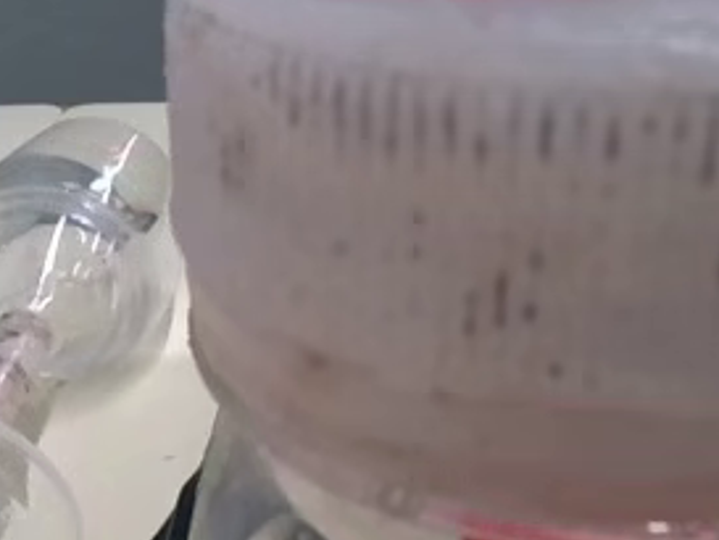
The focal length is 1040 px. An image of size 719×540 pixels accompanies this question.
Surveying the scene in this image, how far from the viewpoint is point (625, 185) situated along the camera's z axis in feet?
0.211

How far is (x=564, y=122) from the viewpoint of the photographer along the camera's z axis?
0.064 meters

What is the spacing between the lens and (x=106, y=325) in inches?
13.04

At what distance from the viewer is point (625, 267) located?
0.215ft

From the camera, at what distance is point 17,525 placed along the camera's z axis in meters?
0.247

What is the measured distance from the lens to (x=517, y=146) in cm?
6.5

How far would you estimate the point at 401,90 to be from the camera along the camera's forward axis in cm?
6.6

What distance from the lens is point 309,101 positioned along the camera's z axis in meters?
0.068

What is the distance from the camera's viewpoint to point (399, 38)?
2.60 inches
